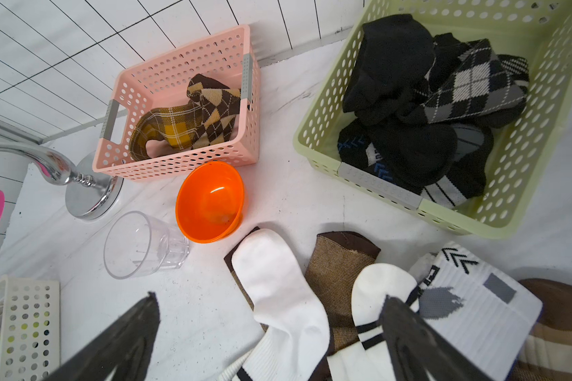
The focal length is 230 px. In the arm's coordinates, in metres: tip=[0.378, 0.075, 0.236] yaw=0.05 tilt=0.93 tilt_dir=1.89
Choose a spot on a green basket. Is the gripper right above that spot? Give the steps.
Green basket: at (506, 193)
Where the gripper would land: (328, 297)
Offset right in the image ≈ 0.172 m
Offset up in the image ≈ 0.083 m
Image right, in the arm's axes = (cos(yaw), sin(yaw)) = (cos(0.05), sin(0.05)) = (0.999, 0.050)
Image up, in the arm's axes = (-sin(yaw), cos(yaw)) = (-0.050, 0.999)
Move = offset right × image right + offset up × image up = 0.172 × (0.999, 0.050) + 0.083 × (-0.050, 0.999) = (0.168, 0.092) m
Target = tip + move = (0.378, 0.075) + (0.168, 0.092) = (0.546, 0.167) m
Distance to move = √(0.168² + 0.092²) = 0.192 m
Lined up (within 0.02 m)? 0.192 ≥ 0.02, so no
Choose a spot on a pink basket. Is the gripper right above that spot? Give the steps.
Pink basket: at (178, 167)
Where the gripper would land: (328, 297)
Offset right in the image ≈ -0.227 m
Offset up in the image ≈ 0.182 m
Image right, in the arm's axes = (cos(yaw), sin(yaw)) = (cos(0.05), sin(0.05)) = (0.999, 0.050)
Image up, in the arm's axes = (-sin(yaw), cos(yaw)) = (-0.050, 0.999)
Move = offset right × image right + offset up × image up = -0.227 × (0.999, 0.050) + 0.182 × (-0.050, 0.999) = (-0.236, 0.170) m
Target = tip + move = (0.378, 0.075) + (-0.236, 0.170) = (0.142, 0.245) m
Distance to move = √((-0.236)² + 0.170²) = 0.291 m
Lined up (within 0.02 m)? 0.291 ≥ 0.02, so no
